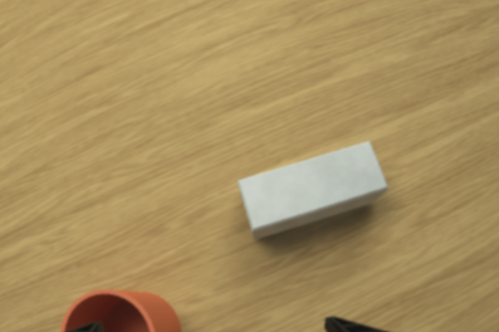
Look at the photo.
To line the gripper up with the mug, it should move 2.7 inches to the left and 3.3 inches down.
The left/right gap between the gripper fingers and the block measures 3.0 inches to the right.
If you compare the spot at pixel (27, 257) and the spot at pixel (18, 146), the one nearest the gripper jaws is the spot at pixel (27, 257).
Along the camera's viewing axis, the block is 10.9 inches out.
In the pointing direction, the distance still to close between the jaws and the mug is 5.5 inches.
